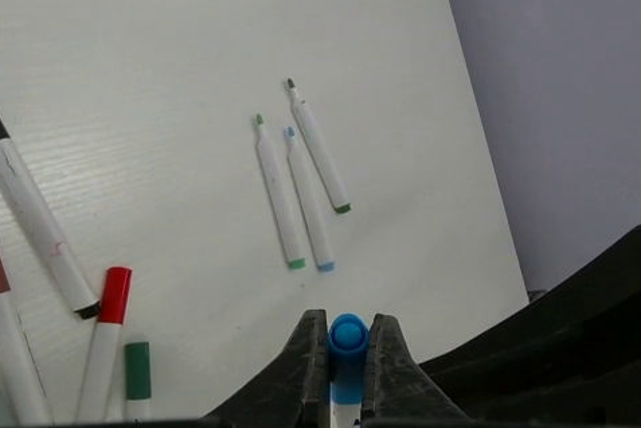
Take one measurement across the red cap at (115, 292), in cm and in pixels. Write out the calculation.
True size ≈ 2.9 cm
Edge pixels: (110, 322), (120, 267)
Apparent size = sqrt((120 - 110)^2 + (322 - 267)^2) = 56 px
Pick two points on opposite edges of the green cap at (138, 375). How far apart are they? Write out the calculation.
True size ≈ 3.0 cm
Edge pixels: (138, 342), (138, 399)
Apparent size = 399 - 342 = 57 px
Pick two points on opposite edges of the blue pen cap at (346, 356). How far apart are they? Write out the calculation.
True size ≈ 2.2 cm
Edge pixels: (342, 404), (350, 314)
Apparent size = sqrt((350 - 342)^2 + (404 - 314)^2) = 90 px
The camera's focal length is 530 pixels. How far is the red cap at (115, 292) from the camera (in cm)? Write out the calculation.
Distance = focal length * true size / apparent size = 530 * 2.9 / 56 = 27.4 cm
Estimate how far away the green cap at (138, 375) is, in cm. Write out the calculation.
Distance = focal length * true size / apparent size = 530 * 3.0 / 57 = 27.9 cm
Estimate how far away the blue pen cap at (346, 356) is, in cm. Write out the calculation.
Distance = focal length * true size / apparent size = 530 * 2.2 / 90 = 13.0 cm
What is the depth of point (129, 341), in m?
0.283
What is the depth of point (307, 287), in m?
0.394
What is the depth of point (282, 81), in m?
0.396
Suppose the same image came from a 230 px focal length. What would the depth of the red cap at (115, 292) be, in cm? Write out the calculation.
Distance = focal length * true size / apparent size = 230 * 2.9 / 56 = 11.9 cm
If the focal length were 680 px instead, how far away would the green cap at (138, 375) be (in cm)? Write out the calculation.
Distance = focal length * true size / apparent size = 680 * 3.0 / 57 = 35.8 cm
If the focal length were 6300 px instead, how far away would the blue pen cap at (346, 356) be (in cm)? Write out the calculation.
Distance = focal length * true size / apparent size = 6300 * 2.2 / 90 = 154.0 cm
